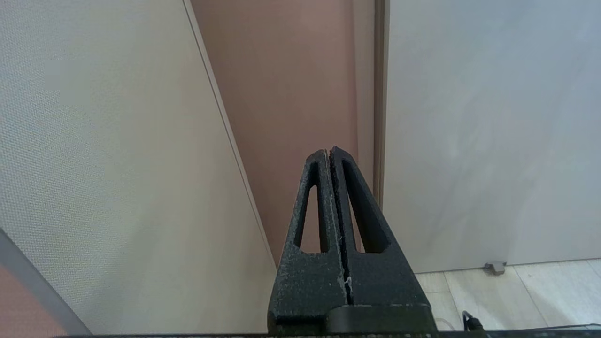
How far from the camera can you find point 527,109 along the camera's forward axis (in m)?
0.550

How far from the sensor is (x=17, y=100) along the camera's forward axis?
0.638ft

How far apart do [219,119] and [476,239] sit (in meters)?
0.673

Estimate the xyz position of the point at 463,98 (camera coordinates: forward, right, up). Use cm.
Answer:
(55.0, 29.6, 13.6)

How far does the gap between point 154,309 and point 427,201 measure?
0.592 meters

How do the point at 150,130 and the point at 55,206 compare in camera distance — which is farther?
the point at 150,130

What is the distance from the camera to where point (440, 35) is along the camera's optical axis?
1.615 feet

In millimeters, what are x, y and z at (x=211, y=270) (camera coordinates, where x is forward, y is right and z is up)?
(449, -131, -143)

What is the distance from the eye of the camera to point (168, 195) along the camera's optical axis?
0.357 metres

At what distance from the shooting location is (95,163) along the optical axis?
253 mm

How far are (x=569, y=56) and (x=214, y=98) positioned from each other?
0.590 metres

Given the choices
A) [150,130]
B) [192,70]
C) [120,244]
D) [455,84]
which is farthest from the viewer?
[455,84]

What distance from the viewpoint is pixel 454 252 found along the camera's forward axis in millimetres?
791

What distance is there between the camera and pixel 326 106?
62.7 centimetres

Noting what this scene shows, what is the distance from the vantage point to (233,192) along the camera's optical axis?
570 millimetres

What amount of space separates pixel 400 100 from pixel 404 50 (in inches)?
3.52

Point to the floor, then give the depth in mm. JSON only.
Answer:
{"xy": [506, 295], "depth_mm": 749}

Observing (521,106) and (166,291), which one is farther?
(521,106)
